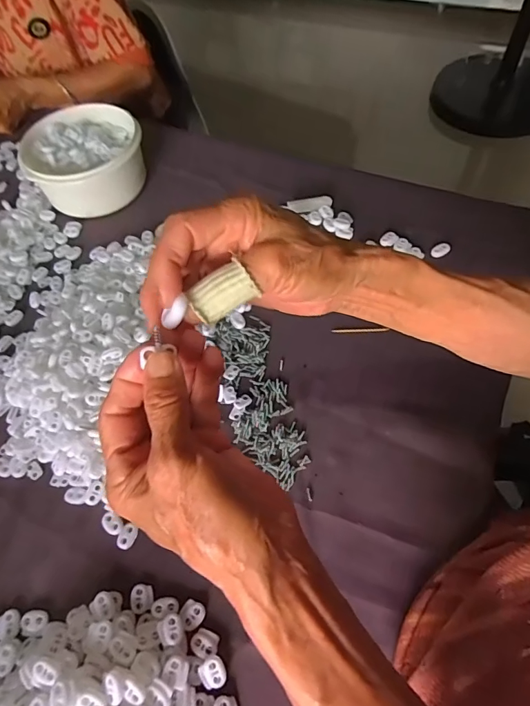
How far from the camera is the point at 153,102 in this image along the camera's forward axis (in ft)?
2.920

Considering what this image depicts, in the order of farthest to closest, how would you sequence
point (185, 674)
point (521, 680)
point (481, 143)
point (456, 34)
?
1. point (456, 34)
2. point (481, 143)
3. point (185, 674)
4. point (521, 680)

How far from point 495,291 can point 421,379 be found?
0.171 m

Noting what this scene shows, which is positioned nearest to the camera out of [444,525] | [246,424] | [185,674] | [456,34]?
[185,674]

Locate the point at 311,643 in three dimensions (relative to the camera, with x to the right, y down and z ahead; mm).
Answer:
(21, 132, 197)

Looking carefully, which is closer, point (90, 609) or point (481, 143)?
point (90, 609)

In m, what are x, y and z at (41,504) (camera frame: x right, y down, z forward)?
(-0.217, 0.147, 0.418)

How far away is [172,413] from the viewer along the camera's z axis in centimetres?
19.8

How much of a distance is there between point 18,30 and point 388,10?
164.6 centimetres

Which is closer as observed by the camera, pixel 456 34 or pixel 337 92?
pixel 456 34

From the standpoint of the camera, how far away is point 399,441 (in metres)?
0.429

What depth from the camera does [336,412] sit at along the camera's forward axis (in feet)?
1.466

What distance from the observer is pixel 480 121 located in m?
1.402

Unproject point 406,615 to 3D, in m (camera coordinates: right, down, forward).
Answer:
(0.110, 0.205, 0.341)

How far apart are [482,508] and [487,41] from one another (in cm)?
205.4

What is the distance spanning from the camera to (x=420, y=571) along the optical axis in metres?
0.366

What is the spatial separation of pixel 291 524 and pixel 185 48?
240.1cm

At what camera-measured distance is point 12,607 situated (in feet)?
1.198

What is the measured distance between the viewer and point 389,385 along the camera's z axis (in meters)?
0.459

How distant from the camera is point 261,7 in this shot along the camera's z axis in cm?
191.7

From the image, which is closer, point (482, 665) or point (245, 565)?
point (245, 565)

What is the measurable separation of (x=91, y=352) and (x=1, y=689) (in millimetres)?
293

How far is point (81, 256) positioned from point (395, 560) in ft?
1.657
